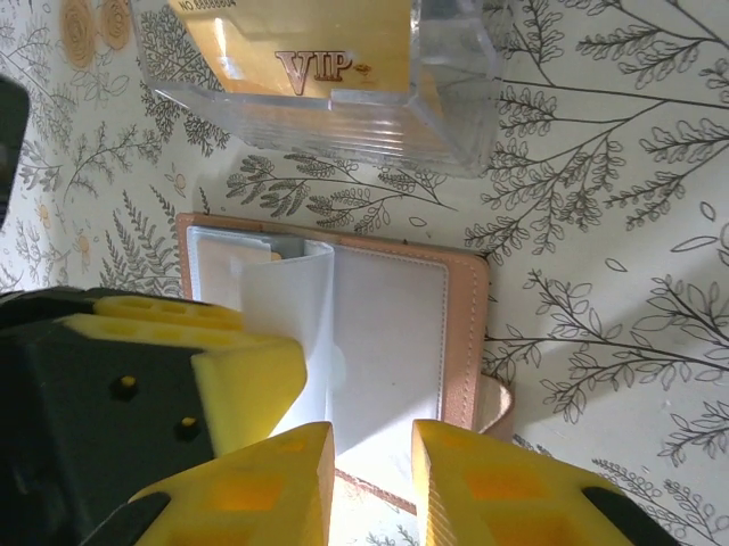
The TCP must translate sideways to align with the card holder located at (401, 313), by 10 millimetres right.
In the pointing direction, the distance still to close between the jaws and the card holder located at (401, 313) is 59 millimetres.
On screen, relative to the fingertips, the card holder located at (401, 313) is higher.
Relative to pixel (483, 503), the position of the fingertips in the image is higher.
